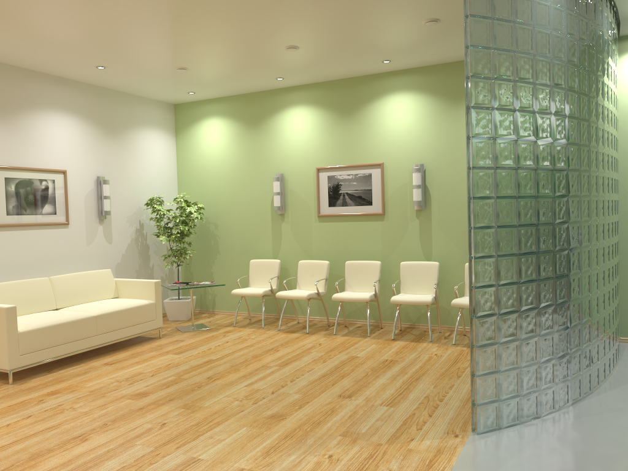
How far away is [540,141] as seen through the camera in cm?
388

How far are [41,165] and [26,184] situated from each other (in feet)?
1.08

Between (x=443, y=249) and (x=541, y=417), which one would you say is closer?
(x=541, y=417)

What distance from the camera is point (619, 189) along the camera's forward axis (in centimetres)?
562

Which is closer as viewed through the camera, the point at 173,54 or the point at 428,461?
the point at 428,461

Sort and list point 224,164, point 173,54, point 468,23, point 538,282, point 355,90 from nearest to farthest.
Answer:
point 468,23
point 538,282
point 173,54
point 355,90
point 224,164

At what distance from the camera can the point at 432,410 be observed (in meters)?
4.15

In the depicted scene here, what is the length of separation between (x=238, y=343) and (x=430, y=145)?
11.3 feet

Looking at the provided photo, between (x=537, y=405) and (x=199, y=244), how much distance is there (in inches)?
234

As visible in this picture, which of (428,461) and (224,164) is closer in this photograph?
(428,461)

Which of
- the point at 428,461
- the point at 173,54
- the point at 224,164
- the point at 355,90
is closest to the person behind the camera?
the point at 428,461

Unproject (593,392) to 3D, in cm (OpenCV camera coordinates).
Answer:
(228, 128, 445)

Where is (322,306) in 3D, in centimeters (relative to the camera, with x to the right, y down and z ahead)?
(13, 100, 771)

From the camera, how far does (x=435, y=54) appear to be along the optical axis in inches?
251

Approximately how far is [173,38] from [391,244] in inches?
144

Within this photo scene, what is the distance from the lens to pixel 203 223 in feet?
28.2

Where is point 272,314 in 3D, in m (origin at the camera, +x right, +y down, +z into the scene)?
(-0.62, 1.17, 8.10)

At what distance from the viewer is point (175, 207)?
8.74 metres

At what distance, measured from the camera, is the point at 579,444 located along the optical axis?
3479 mm

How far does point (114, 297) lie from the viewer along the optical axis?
709 centimetres

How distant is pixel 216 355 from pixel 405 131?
3650mm

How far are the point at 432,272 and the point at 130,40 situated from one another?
4.33 m

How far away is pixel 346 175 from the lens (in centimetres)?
744
